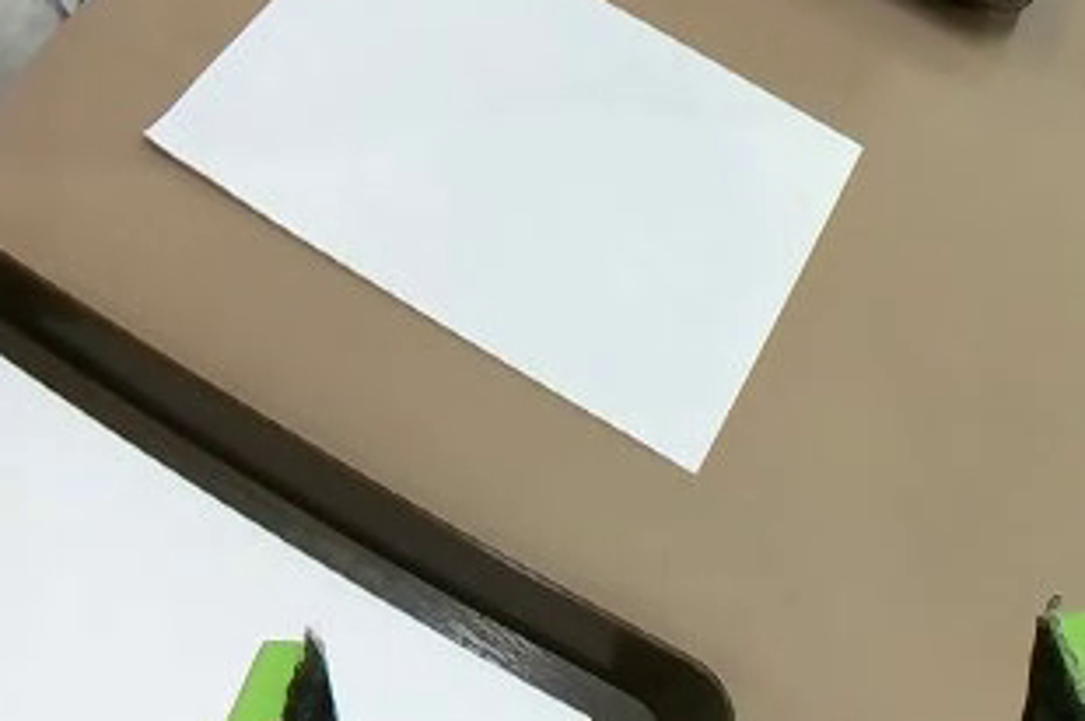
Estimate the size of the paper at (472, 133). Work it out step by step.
True size ≈ 29.3 cm
Edge pixels: (262, 13), (778, 309)
Size in pixels = √((778 - 262)² + (309 - 13)²) = 595 px
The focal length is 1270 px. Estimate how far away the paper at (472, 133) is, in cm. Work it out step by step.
Depth = focal length · true size / size in pixels = 1270 · 29.3 / 595 = 62.5 cm
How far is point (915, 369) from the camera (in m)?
0.600
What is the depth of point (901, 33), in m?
0.705
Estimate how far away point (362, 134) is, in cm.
59.1
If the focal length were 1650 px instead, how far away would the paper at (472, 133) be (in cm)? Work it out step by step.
Depth = focal length · true size / size in pixels = 1650 · 29.3 / 595 = 81.3 cm
